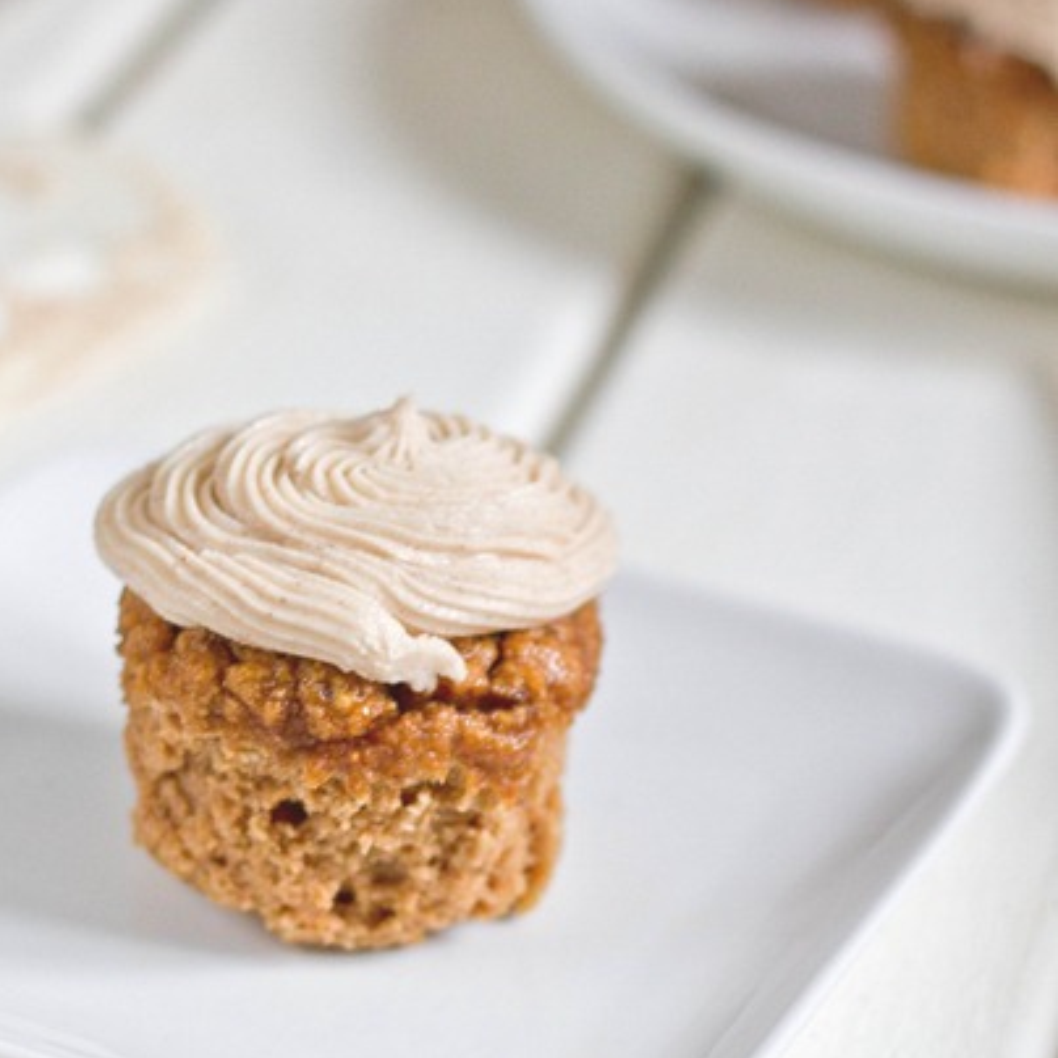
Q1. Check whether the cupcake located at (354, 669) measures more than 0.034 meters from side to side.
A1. yes

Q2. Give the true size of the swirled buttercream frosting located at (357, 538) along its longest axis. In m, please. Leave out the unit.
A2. 0.06

